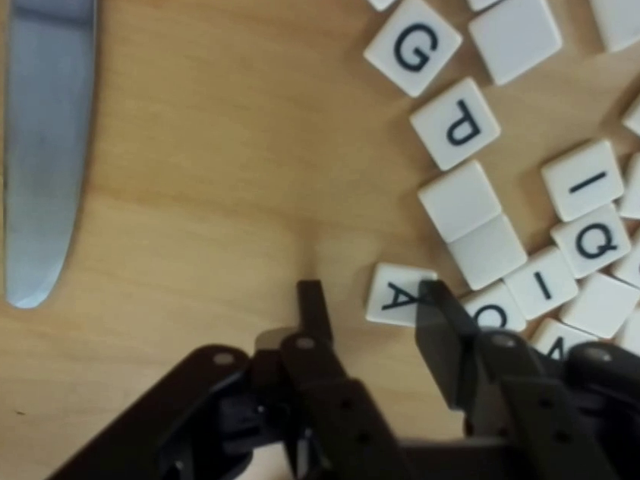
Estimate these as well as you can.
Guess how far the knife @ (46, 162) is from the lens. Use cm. around 14.6cm
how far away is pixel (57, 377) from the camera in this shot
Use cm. around 17.5cm
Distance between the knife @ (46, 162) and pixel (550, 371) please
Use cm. around 13.5cm
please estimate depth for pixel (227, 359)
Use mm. around 116mm
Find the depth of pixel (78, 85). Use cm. around 14.0cm
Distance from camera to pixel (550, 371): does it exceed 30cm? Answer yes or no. no
